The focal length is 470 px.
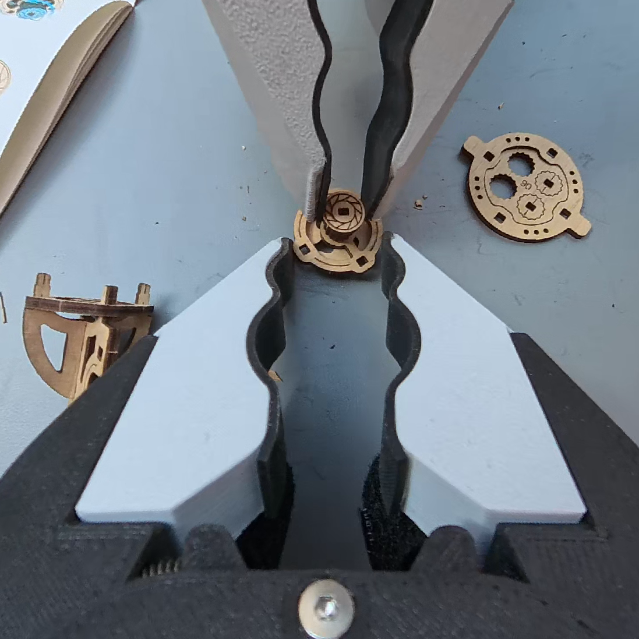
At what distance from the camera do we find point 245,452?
0.073m

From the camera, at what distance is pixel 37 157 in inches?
6.36

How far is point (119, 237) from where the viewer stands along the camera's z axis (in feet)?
0.512

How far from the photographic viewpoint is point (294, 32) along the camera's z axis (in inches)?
3.62

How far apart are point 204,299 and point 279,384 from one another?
5.0 centimetres

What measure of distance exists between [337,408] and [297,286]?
0.133ft

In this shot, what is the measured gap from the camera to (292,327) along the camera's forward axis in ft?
0.495

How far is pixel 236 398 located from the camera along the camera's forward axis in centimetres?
8.3

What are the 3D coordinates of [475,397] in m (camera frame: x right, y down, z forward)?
(0.027, 0.013, 0.080)

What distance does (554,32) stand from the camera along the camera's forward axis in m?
0.178

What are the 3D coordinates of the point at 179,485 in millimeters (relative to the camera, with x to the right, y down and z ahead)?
(-20, 23, 70)

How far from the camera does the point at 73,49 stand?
15.8 cm

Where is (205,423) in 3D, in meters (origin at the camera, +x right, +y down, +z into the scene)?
(-0.018, 0.017, 0.078)

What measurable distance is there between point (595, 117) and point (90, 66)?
18.9 cm

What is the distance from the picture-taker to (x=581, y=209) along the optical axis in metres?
0.161
